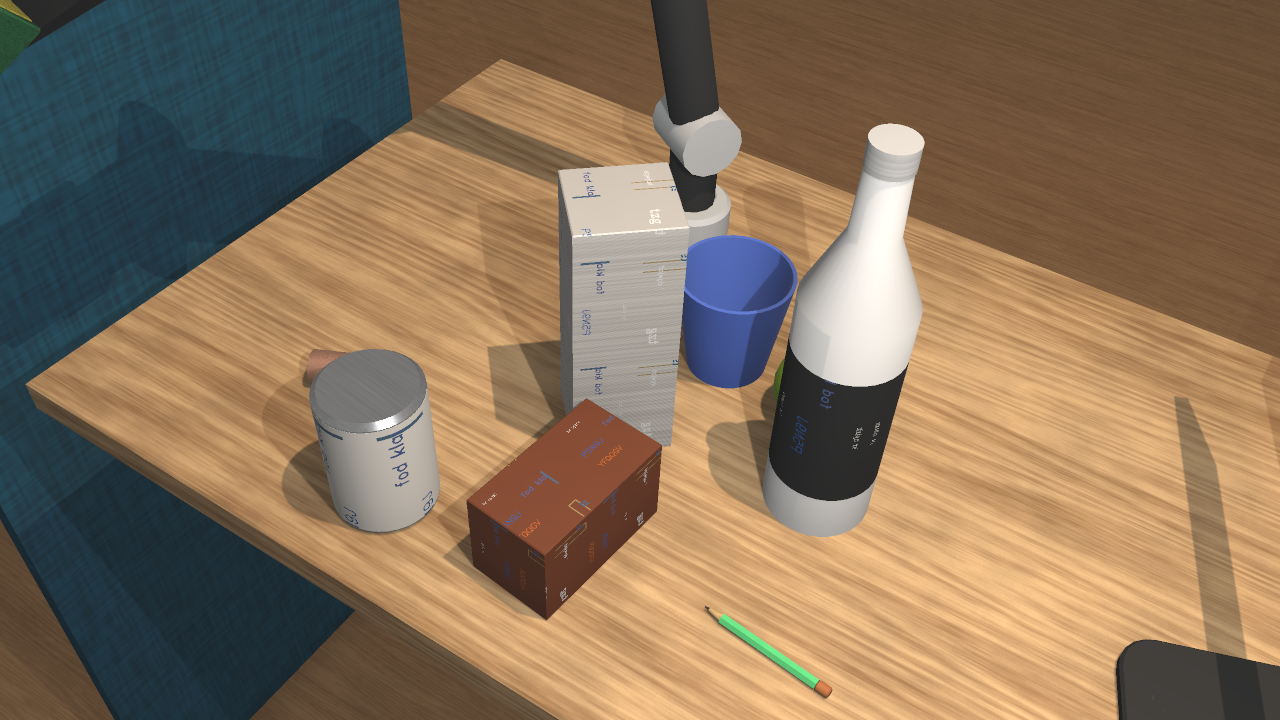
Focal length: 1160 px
the cup @ (x=739, y=287) camera distance = 918 mm
the bottle @ (x=848, y=352) camera range = 681 mm
point (x=613, y=499) camera depth = 742 mm
nearer to lens (point (x=152, y=262) / the pencil @ (x=772, y=653)) = the pencil @ (x=772, y=653)
